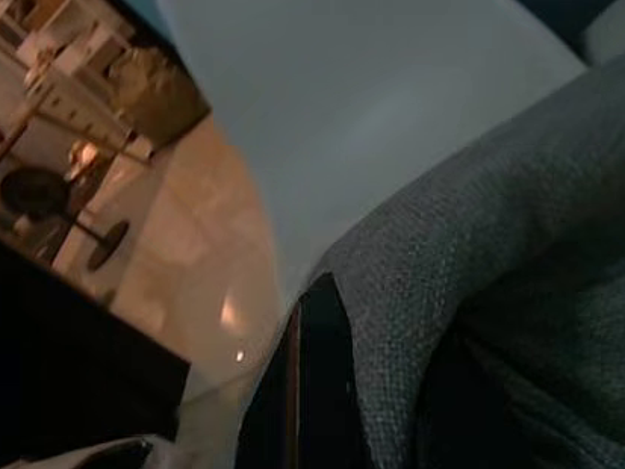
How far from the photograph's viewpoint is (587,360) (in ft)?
0.332

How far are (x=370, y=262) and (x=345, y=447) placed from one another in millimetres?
28

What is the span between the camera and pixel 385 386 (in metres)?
0.074

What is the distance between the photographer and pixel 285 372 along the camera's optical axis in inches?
3.06

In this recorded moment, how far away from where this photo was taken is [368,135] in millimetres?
793

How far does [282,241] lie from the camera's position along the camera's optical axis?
81.8 centimetres

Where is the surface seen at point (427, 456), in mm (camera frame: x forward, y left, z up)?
(68, -13, -24)

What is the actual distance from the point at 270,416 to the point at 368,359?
1.4 centimetres

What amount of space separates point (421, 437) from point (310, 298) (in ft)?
0.084

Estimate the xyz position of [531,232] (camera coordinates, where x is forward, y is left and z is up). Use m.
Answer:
(0.094, -0.034, 0.000)

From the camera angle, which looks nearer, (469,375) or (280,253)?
(469,375)

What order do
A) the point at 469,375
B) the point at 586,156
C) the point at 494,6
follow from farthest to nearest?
the point at 494,6 → the point at 586,156 → the point at 469,375

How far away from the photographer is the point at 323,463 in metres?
0.067

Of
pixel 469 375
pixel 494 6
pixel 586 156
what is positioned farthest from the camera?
pixel 494 6

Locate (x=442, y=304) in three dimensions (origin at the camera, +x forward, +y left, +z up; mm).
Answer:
(80, -17, -9)

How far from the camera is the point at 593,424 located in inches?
3.82

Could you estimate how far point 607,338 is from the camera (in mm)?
103

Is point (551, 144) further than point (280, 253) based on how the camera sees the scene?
No

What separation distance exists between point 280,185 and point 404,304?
767 mm

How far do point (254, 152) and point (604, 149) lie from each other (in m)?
0.755

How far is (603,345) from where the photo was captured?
10.2 centimetres

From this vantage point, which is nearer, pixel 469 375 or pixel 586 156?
pixel 469 375
